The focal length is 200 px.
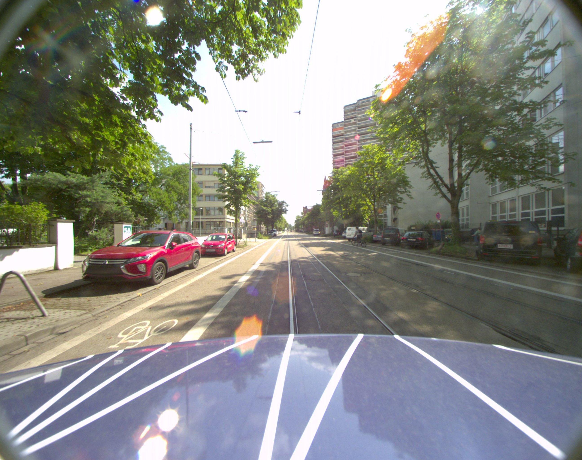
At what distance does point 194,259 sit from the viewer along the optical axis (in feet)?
29.1

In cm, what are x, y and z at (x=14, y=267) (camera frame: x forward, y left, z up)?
(659, 895, -114)

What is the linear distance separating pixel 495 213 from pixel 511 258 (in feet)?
64.9

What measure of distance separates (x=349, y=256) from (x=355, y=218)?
34384 millimetres

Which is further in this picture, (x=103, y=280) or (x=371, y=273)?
(x=371, y=273)

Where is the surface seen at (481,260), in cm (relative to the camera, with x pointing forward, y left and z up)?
(949, -879, -130)

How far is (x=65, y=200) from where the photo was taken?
53.5ft

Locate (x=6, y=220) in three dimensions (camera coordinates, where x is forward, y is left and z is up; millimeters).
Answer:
(6656, 9292, 372)

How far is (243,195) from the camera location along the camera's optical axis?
58.9 feet

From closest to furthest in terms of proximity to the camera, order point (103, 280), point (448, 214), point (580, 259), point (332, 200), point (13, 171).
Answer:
point (103, 280) → point (580, 259) → point (13, 171) → point (448, 214) → point (332, 200)

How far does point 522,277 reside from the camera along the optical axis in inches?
277

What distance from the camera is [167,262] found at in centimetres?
676

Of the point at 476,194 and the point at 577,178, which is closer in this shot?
the point at 577,178

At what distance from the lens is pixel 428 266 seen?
917 cm

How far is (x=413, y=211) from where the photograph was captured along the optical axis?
32.3 meters

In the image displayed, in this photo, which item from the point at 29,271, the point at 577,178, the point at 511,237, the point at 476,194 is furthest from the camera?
the point at 476,194

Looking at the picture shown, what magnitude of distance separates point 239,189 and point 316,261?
9.29 m

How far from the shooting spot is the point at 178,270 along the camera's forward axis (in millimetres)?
7403

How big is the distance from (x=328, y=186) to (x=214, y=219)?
3595 cm

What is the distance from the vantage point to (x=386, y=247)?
58.2 feet

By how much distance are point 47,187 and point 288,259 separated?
16.1m

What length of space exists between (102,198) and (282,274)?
15.3 meters

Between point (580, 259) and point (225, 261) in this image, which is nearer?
point (580, 259)
